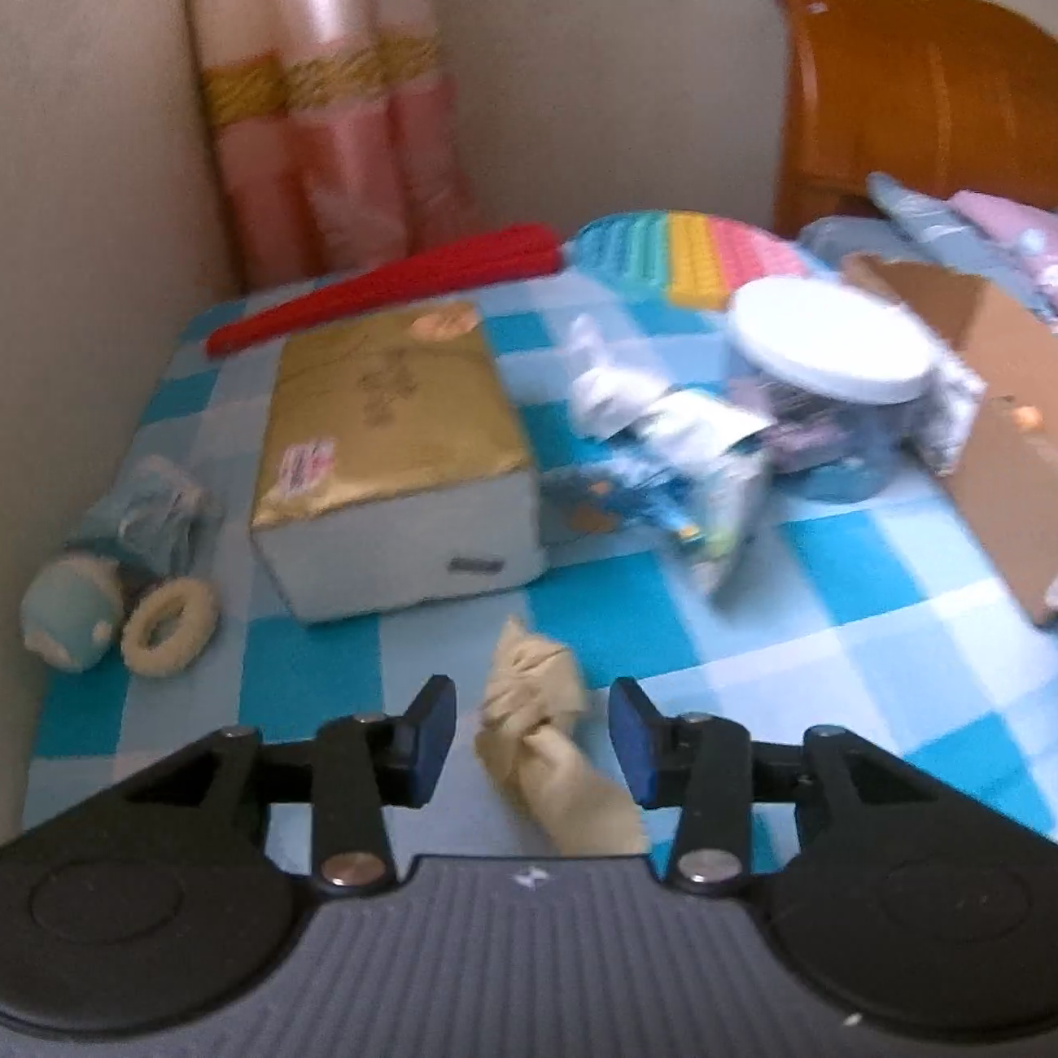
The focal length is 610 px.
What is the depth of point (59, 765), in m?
0.182
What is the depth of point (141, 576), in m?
0.238
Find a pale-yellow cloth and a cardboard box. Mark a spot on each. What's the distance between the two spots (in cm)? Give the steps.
Pale-yellow cloth: at (535, 699), depth ≈ 15.5 cm
Cardboard box: at (395, 475), depth ≈ 19.3 cm
Gap across the image ≈ 7.8 cm
Depth gap = 19.3 - 15.5 = 3.8 cm
Straight-line distance = sqrt(gap across the image^2 + depth gap^2) = sqrt(7.8^2 + 3.8^2) = 8.7 cm
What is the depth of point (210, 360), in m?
0.390
